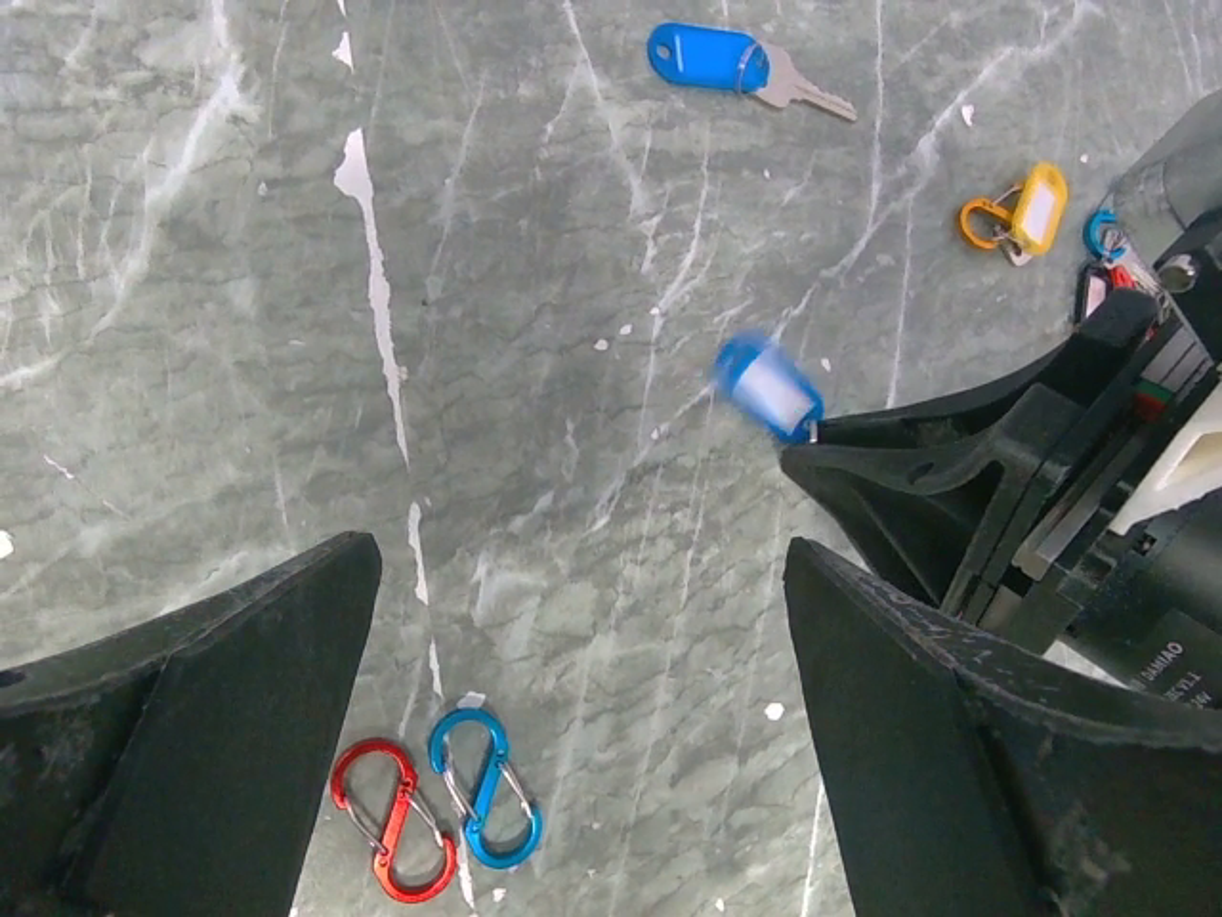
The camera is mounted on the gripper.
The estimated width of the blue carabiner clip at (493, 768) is 0.8 in.
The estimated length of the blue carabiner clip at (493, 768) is 2.0 in.
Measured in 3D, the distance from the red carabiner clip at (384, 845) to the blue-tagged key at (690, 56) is 10.8 in.
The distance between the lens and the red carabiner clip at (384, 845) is 8.4 in.
